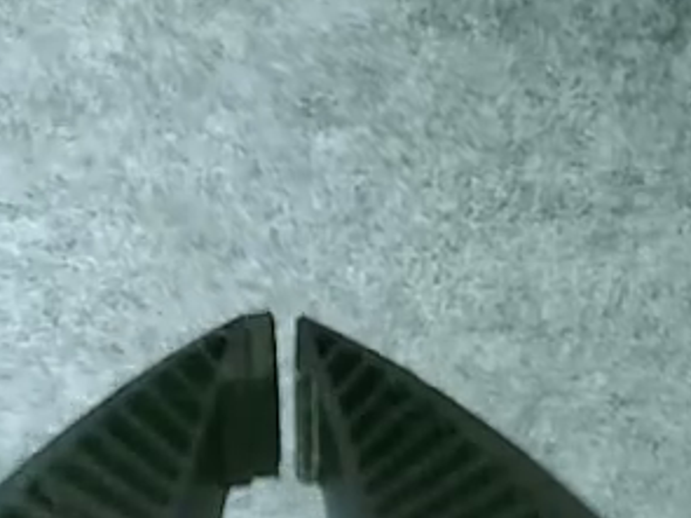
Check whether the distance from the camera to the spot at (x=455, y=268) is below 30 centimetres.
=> yes
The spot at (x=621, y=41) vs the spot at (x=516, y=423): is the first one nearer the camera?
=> yes
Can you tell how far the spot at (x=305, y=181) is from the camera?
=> 21.6 centimetres
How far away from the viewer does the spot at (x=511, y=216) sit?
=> 21.7 centimetres
